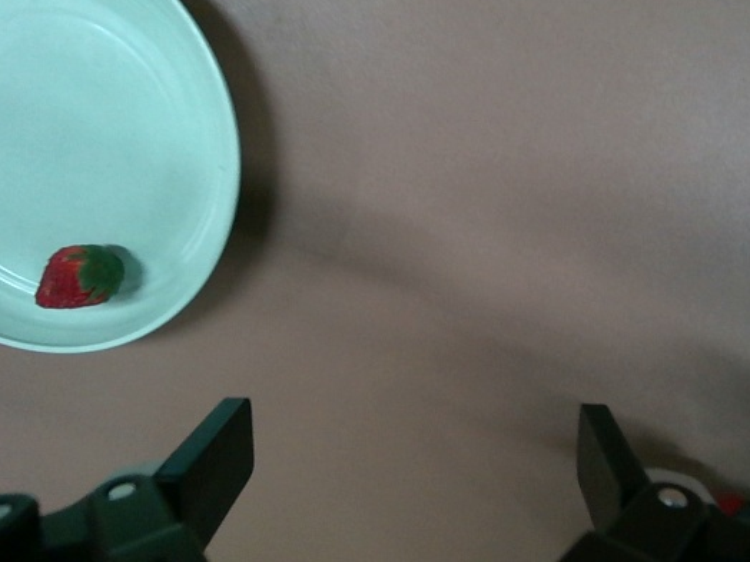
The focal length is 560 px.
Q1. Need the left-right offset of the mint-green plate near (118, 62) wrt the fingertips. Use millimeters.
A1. 144 mm left

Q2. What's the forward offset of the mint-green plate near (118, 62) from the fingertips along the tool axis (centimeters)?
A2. 10.1 cm

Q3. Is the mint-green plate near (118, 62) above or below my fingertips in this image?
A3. above

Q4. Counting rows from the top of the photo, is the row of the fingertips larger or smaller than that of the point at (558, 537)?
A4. smaller

